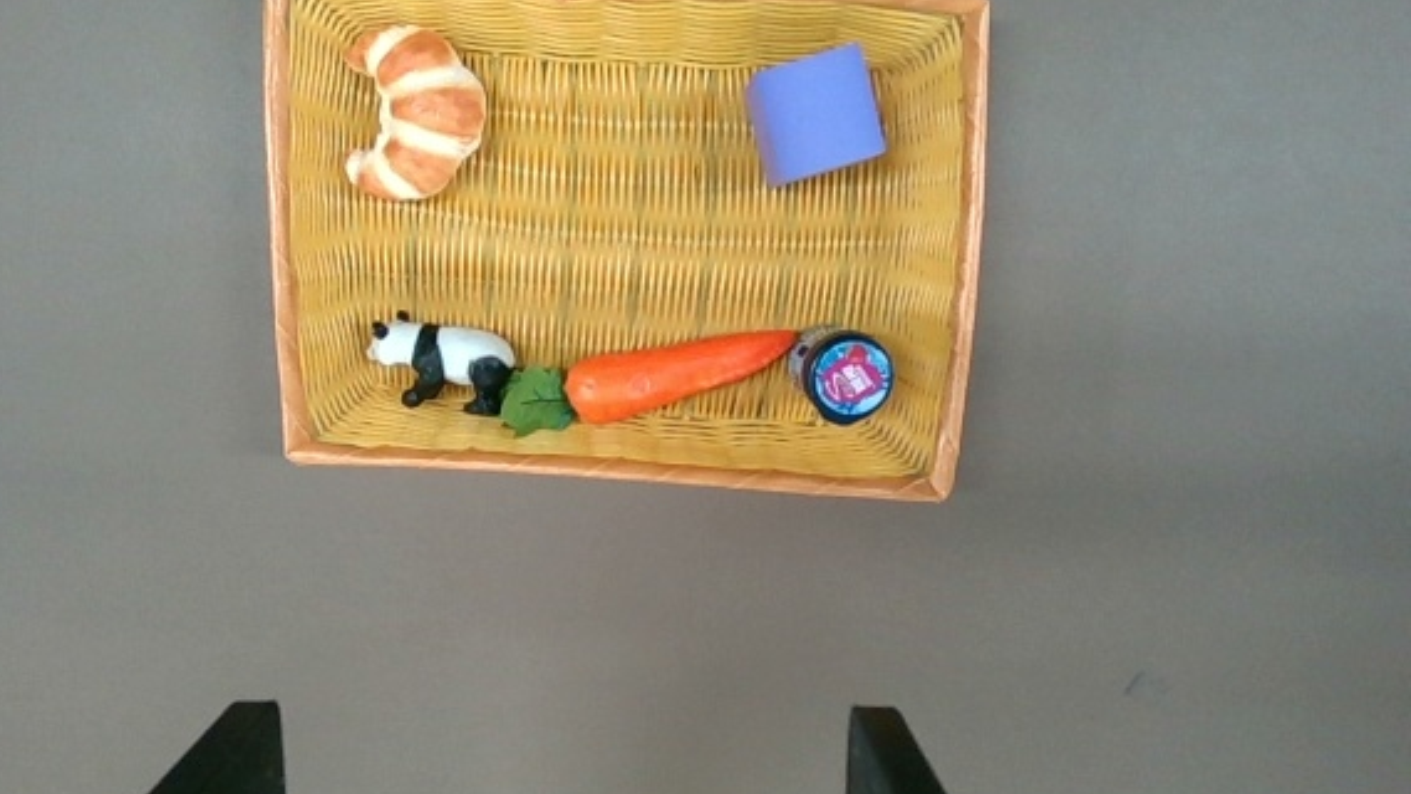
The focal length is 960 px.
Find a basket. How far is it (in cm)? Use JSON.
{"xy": [613, 217], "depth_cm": 59.7}
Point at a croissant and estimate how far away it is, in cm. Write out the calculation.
Pixel: (432, 98)
Endpoints: (414, 28), (417, 196)
Size in the image = sqrt((417 - 414)^2 + (196 - 28)^2) = 168 px
Physical size: about 9.4 cm
Depth = focal length * physical size / size in the image = 960 * 9.4 / 168 = 53.7 cm
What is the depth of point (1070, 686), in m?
0.647
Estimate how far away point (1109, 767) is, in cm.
65.6
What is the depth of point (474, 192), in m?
0.596
